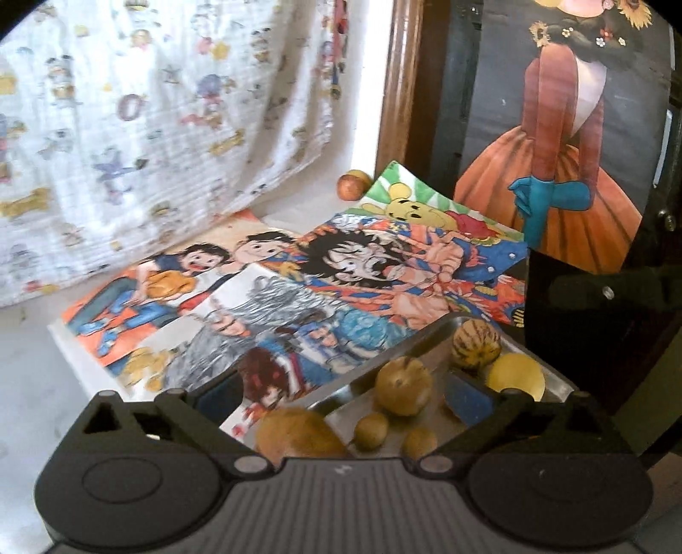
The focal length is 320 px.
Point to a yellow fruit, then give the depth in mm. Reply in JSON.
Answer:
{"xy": [516, 377], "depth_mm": 246}

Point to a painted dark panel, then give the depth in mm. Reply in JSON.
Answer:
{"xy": [554, 128], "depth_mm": 629}

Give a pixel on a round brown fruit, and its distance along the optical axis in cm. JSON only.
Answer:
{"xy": [403, 386], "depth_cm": 24.6}

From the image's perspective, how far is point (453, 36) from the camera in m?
0.635

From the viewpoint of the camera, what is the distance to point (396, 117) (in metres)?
0.660

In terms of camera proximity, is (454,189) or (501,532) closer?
(501,532)

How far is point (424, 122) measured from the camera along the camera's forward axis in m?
0.761

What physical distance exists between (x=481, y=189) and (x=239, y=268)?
0.743 meters

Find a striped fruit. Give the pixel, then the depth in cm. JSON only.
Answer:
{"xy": [475, 350], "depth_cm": 28.8}

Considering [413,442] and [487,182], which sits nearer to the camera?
[413,442]

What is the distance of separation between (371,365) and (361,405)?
1.60 inches

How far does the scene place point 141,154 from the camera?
0.998 ft

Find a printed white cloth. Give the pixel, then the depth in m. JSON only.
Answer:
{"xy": [149, 128], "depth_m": 0.295}

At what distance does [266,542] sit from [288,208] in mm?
640

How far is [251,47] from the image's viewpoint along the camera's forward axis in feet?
1.135

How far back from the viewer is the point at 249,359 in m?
0.288

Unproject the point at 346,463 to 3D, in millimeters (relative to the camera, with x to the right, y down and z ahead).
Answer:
(1, 35, 60)

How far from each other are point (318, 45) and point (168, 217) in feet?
1.396

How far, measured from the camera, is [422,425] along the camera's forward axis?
0.252 meters

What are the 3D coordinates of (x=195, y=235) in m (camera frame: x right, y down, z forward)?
(-0.239, -0.098, 0.465)

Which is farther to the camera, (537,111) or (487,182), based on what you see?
(487,182)

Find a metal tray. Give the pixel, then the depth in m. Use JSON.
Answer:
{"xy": [418, 337], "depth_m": 0.323}

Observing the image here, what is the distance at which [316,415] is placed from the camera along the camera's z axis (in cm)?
20.8
